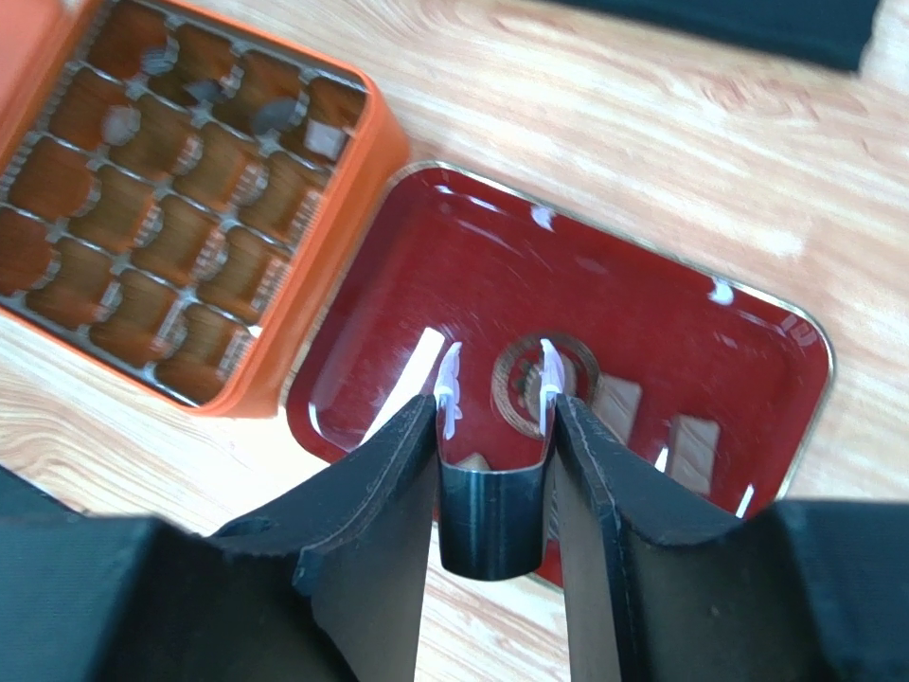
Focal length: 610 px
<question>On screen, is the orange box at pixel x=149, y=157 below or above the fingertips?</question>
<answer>above</answer>
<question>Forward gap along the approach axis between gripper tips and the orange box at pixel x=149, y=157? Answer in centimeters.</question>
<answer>roughly 20.9 centimeters</answer>
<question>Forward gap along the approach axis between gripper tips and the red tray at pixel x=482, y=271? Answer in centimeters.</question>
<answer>roughly 15.4 centimeters</answer>
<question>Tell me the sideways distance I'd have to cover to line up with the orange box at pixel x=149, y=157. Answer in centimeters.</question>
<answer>19.1 centimeters to the left</answer>
